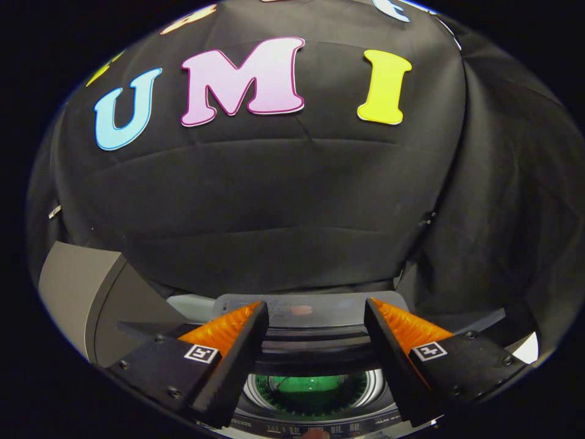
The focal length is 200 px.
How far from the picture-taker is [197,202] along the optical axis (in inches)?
24.10

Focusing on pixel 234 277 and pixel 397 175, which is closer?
pixel 397 175

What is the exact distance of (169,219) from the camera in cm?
63.6

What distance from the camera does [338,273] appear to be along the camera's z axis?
89.3cm

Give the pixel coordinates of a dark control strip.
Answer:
(293, 428)

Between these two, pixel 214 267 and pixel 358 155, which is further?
pixel 214 267

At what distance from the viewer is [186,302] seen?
3.770 feet

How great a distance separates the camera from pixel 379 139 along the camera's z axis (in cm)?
51.2

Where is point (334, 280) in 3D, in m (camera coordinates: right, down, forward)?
(0.200, 0.342, 0.923)

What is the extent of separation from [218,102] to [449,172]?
2.685 ft

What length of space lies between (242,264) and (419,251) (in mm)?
806

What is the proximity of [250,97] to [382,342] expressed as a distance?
0.593 metres

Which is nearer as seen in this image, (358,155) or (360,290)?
(358,155)

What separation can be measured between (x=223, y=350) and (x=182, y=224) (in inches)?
27.04

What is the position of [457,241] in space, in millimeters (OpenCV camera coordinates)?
(624, 88, 564)

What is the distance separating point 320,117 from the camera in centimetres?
47.5

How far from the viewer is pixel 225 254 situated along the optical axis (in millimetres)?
765

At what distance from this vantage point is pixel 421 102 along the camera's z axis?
0.416 m
